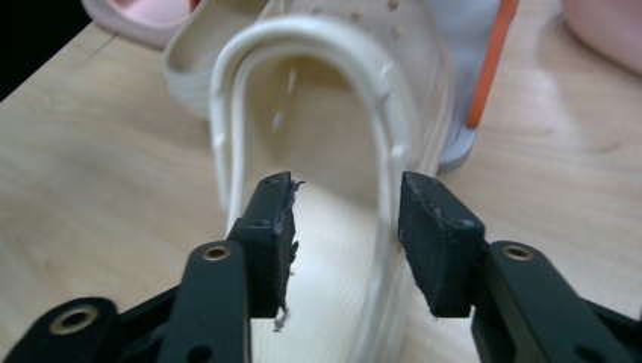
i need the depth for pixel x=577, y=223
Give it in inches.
roughly 6.8 in
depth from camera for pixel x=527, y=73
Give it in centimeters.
roughly 22.9 cm
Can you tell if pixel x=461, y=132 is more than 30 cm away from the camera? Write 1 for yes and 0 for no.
0
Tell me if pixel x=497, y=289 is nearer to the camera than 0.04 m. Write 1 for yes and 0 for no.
0
